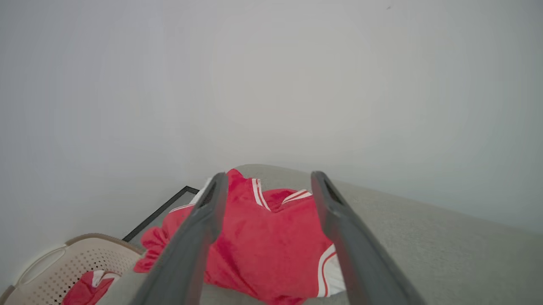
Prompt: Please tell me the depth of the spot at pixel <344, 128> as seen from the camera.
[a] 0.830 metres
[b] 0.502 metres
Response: [b] 0.502 metres

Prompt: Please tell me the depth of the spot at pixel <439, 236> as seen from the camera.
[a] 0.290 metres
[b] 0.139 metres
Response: [a] 0.290 metres

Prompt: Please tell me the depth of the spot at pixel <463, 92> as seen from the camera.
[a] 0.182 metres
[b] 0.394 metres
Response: [b] 0.394 metres

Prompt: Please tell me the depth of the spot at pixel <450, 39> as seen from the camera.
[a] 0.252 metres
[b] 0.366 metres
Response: [b] 0.366 metres

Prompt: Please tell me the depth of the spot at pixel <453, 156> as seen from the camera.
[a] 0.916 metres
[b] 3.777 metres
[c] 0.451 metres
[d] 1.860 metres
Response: [c] 0.451 metres

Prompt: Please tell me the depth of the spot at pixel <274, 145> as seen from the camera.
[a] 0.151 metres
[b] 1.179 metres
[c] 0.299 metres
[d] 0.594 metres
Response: [d] 0.594 metres

